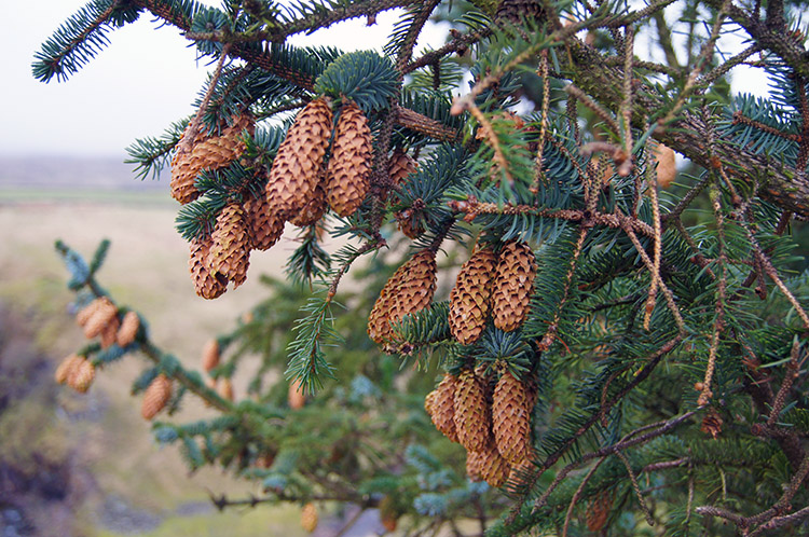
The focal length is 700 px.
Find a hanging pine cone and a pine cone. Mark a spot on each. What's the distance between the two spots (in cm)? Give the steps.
Hanging pine cone: pixel (350, 162), depth ≈ 41.7 cm
Pine cone: pixel (300, 159), depth ≈ 41.1 cm
Offset across the image ≈ 2.9 cm
Depth offset = 41.7 − 41.1 = 0.6 cm
Distance = √(offset across the image² + depth offset²) = √(2.9² + 0.6²) = 3.0 cm
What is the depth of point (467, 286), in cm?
46.6
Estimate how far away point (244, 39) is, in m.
0.446
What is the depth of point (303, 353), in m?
0.491
